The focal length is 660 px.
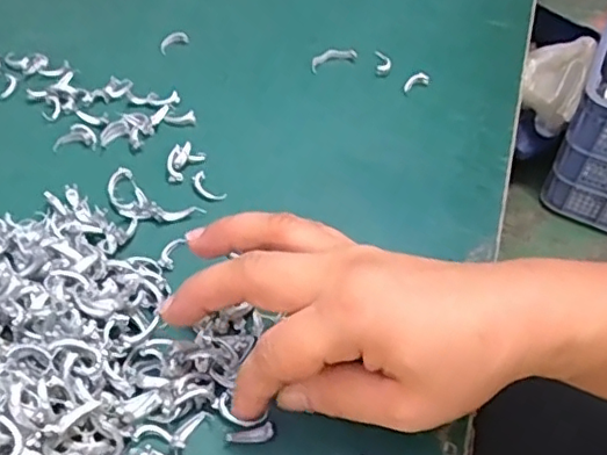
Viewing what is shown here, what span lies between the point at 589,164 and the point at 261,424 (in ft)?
3.54

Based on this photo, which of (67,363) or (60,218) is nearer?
(67,363)

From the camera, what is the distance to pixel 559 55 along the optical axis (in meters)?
1.21

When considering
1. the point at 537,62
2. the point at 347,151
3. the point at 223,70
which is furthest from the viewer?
the point at 537,62

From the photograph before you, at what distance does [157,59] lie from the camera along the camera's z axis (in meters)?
0.45

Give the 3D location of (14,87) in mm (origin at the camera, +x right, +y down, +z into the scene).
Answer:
(-185, -90, 427)

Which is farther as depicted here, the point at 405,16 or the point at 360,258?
the point at 405,16

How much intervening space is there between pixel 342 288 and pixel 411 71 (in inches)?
9.63

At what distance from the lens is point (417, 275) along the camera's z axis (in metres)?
0.24

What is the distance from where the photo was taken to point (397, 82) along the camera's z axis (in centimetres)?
43.6

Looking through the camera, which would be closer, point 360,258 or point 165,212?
point 360,258

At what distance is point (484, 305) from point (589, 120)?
100.7cm

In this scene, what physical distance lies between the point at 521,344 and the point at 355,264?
6.8cm

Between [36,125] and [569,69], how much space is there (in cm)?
106.9

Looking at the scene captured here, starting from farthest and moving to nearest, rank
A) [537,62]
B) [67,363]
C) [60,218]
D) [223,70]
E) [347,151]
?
1. [537,62]
2. [223,70]
3. [347,151]
4. [60,218]
5. [67,363]

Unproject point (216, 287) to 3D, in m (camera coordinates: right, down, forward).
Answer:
(-0.035, 0.024, 0.263)

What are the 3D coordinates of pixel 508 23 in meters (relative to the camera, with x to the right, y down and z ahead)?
(0.152, -0.151, 0.482)

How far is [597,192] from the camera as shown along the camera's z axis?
122.2cm

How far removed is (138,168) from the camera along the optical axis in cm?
38.0

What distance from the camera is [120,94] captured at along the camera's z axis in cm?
42.0

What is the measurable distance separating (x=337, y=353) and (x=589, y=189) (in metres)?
1.13

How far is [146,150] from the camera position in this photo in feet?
1.28

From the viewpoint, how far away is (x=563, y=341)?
24.3 cm
